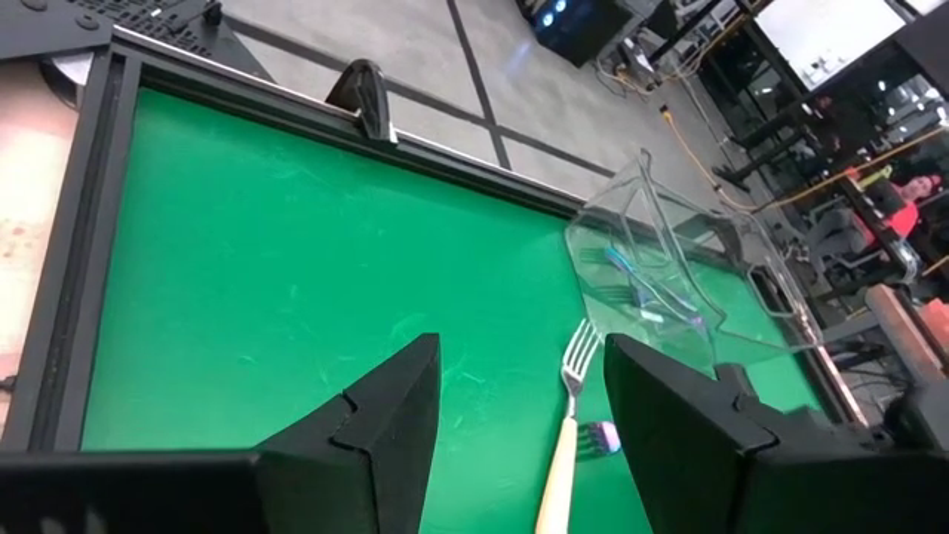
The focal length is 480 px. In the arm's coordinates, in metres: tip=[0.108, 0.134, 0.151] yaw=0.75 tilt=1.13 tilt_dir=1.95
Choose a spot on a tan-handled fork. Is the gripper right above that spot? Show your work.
Tan-handled fork: pixel (584, 341)
Spot straight below the gripper: (284, 491)
Error right in the picture: about 0.218 m
Error up in the picture: about 0.149 m
Picture right, in the arm's axes = (cos(yaw), sin(yaw)) = (cos(0.75), sin(0.75)) = (0.732, 0.682)
Picture up, in the arm's axes = (-sin(yaw), cos(yaw)) = (-0.682, 0.732)
Move = error right * picture right + error up * picture up = 0.218 * (0.732, 0.682) + 0.149 * (-0.682, 0.732) = (0.058, 0.258) m
New position = tip + move = (0.108, 0.134) + (0.058, 0.258) = (0.166, 0.392) m
Length of the move = sqrt(0.058^2 + 0.258^2) = 0.264 m
Lined up (within 0.02 m)? 0.264 >= 0.02, so no
